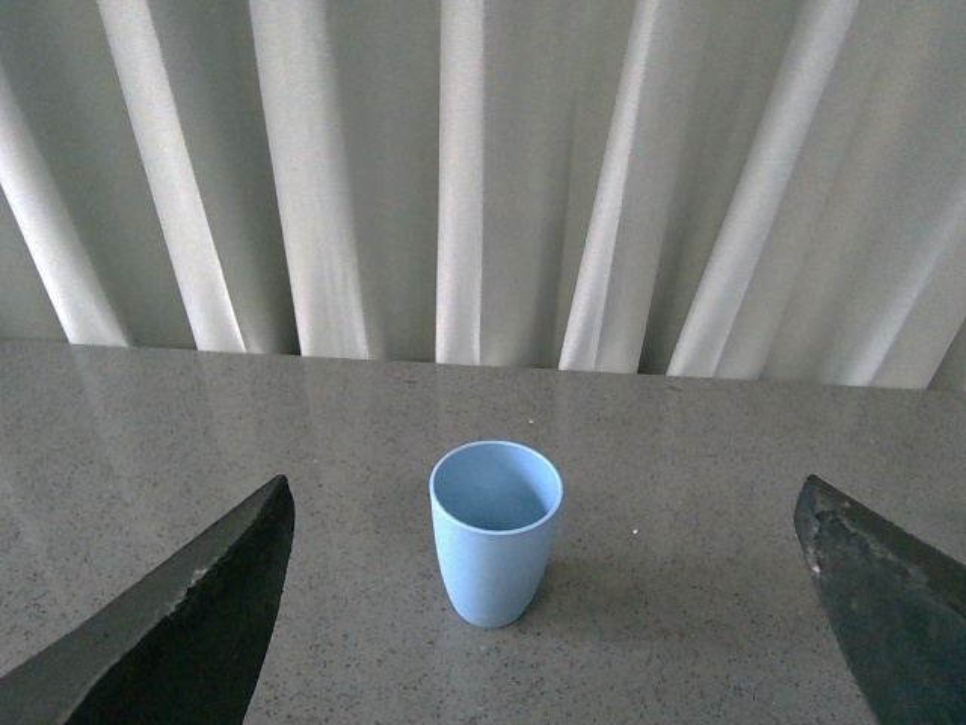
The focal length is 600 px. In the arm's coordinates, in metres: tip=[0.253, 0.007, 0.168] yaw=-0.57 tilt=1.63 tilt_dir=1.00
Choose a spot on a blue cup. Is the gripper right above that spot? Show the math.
Blue cup: at (494, 533)
Spot straight below the gripper: below the picture
Offset right in the picture ≈ 0.003 m
Offset up in the picture ≈ 0.168 m
Picture right, in the arm's axes = (cos(yaw), sin(yaw)) = (cos(-0.57), sin(-0.57)) = (0.842, -0.540)
Picture up, in the arm's axes = (-sin(yaw), cos(yaw)) = (0.540, 0.842)
Move = offset right × picture right + offset up × picture up = 0.003 × (0.842, -0.540) + 0.168 × (0.540, 0.842) = (0.093, 0.140) m
New position = tip + move = (0.253, 0.007) + (0.093, 0.140) = (0.346, 0.147) m
Distance to move = √(0.093² + 0.140²) = 0.168 m
Lined up (within 0.02 m)? 0.168 ≥ 0.02, so no
